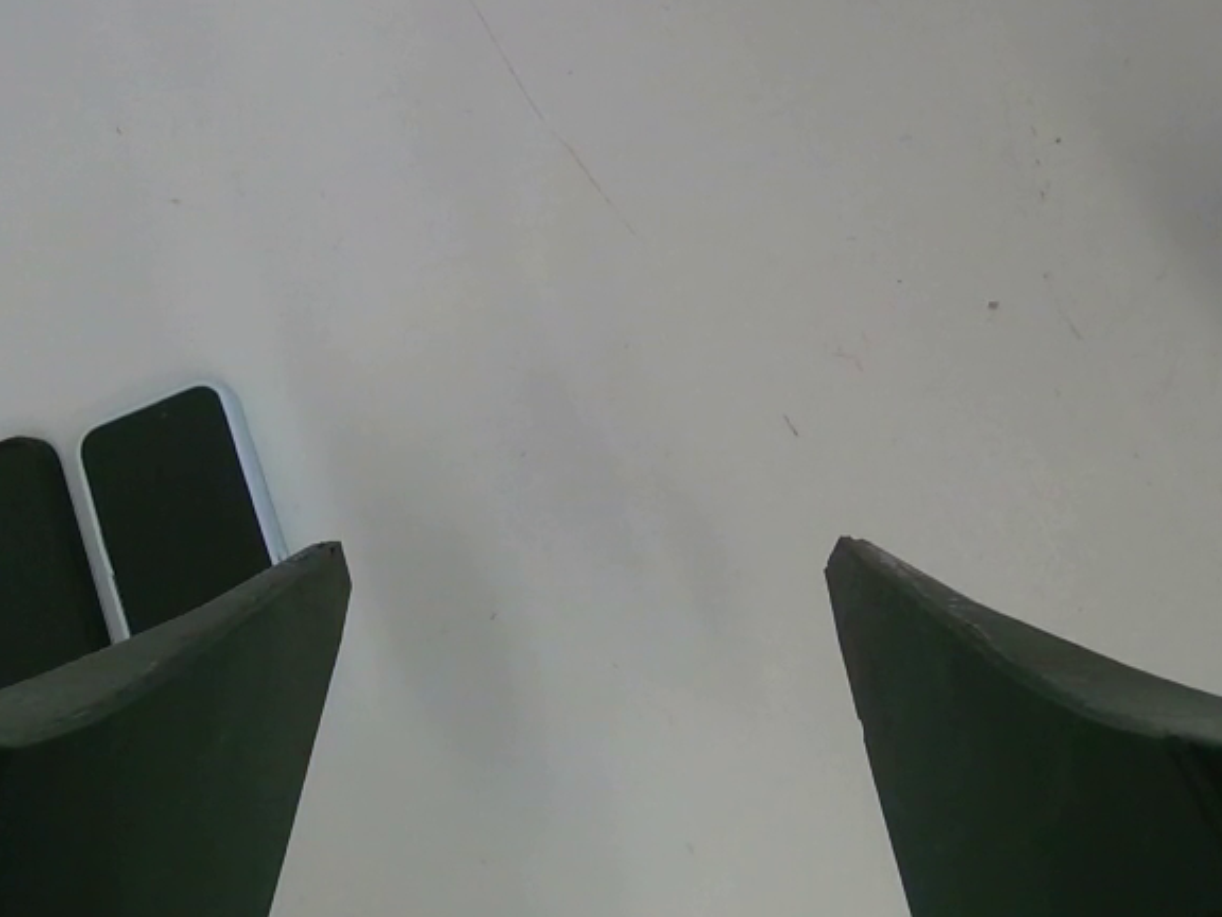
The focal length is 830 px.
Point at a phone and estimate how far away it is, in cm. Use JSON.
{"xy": [179, 502], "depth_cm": 36.6}
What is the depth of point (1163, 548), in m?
0.342
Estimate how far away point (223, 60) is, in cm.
41.0
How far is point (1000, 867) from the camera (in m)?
0.089
